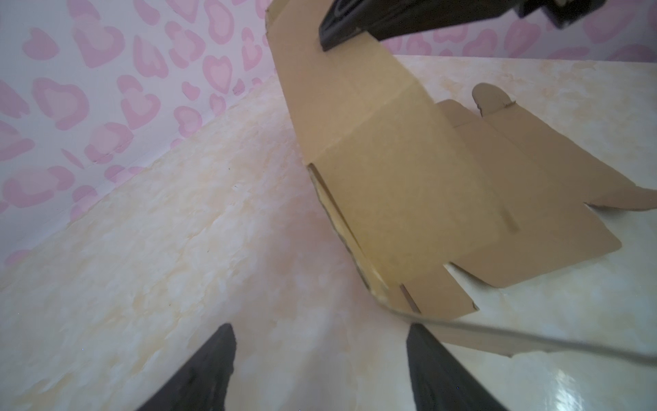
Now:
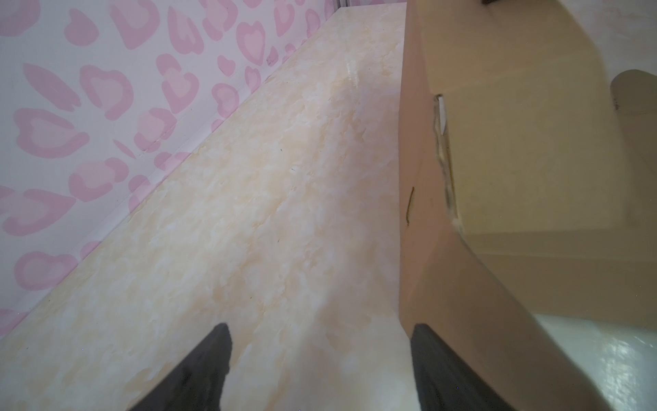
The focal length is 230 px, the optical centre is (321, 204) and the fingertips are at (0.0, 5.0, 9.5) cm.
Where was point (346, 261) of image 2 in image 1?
[265, 270]
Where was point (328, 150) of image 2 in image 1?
[270, 171]
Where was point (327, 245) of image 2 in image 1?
[252, 255]
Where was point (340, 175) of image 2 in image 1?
[276, 193]
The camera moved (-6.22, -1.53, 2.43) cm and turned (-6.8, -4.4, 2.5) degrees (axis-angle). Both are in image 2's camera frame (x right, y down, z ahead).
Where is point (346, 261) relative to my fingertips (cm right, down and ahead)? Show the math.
Same point in image 1: (265, 270)
Lens distortion: small
Corrected for the turn = (265, 270) rotated by (6.8, 4.4, -2.5) degrees = (287, 242)
Shift in x = 287 − 346 = -59 px
Pixels from centre = 287 − 321 = -34 px
Depth = (focal length × move right − pixels from centre × move ahead) / shift = (230 × (-6.22) − (-34) × 2.43) / (-59) = (-1430.6 − (-82.62)) / (-59) = -1347.98 / (-59) = 22.8 cm
Right of the camera ≈ 2.5 cm
Down from the camera ≈ 5.3 cm
Offset = (right, down, depth) − fingertips = (2.5, 5.3, 22.8) − (0.0, 5.0, 9.5) = (2.5, 0.3, 13.3) cm
Between the fingers? no
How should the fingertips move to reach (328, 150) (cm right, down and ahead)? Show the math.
Same point in image 1: (270, 171)
Lens distortion: small
Corrected for the turn = (270, 171) rotated by (6.8, 4.4, -2.5) degrees = (285, 145)
Shift in x = 285 − 328 = -43 px
Pixels from centre = 285 − 321 = -36 px
Depth = (focal length × move right − pixels from centre × move ahead) / shift = (230 × (-6.22) − (-36) × 2.43) / (-43) = (-1430.6 − (-87.48)) / (-43) = -1343.12 / (-43) = 31.2 cm
Right of the camera ≈ 1.0 cm
Down from the camera ≈ -6.8 cm
Offset = (right, down, depth) − fingertips = (1.0, -6.8, 31.2) − (0.0, 5.0, 9.5) = (1.0, -11.8, 21.7) cm
Between the fingers? no
